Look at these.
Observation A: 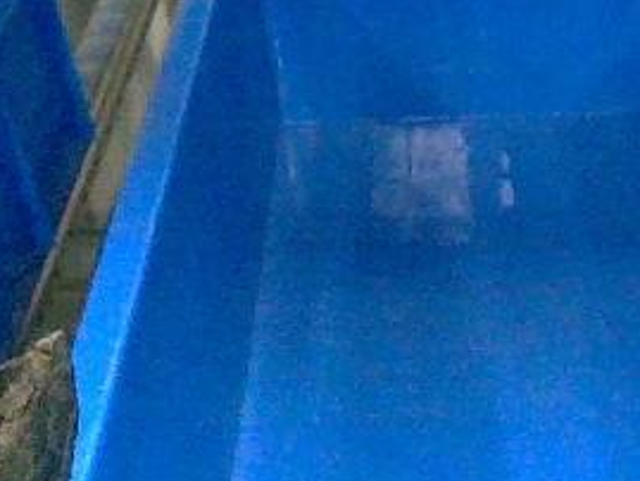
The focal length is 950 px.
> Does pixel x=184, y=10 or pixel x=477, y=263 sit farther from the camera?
Pixel x=477, y=263.
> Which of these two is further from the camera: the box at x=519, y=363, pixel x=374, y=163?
Pixel x=374, y=163.
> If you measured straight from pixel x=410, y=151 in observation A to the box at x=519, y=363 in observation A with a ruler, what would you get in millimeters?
195mm.
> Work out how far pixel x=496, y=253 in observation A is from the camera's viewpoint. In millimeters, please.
570mm.
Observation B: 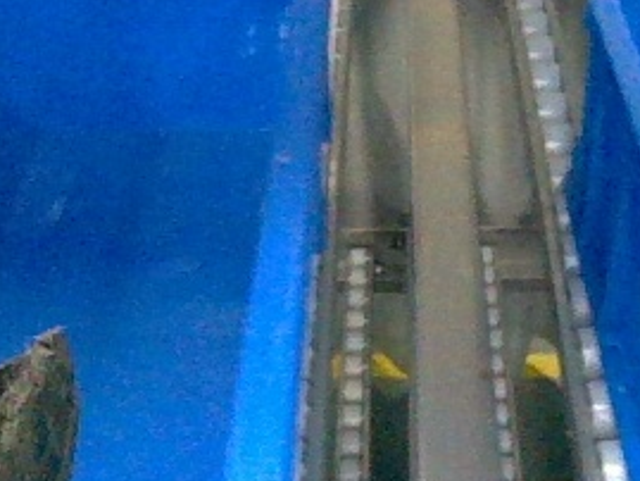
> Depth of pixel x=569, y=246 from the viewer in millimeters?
551mm.
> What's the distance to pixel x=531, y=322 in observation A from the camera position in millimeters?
527mm.
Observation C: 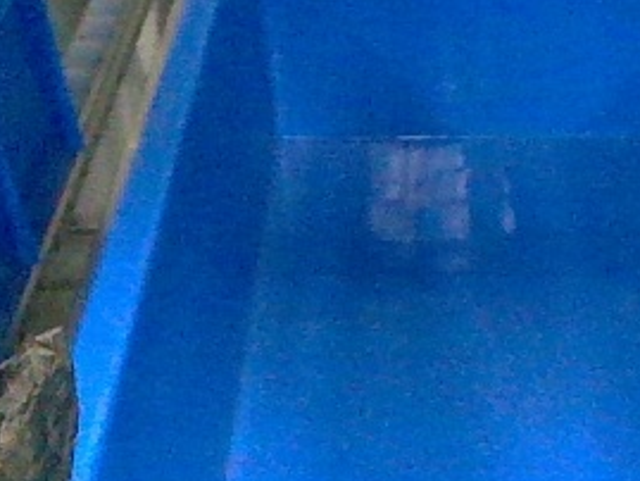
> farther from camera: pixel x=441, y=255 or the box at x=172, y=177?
Pixel x=441, y=255.
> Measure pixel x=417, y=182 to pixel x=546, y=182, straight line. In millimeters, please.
85mm.
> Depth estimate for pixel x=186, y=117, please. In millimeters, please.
424mm.
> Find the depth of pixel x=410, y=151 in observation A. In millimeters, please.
648mm.
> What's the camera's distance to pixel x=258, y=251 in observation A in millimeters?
561mm.
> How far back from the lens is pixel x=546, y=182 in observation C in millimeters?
620mm.
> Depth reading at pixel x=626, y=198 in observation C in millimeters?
604mm.
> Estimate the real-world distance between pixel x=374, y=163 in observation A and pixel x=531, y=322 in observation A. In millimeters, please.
171mm.
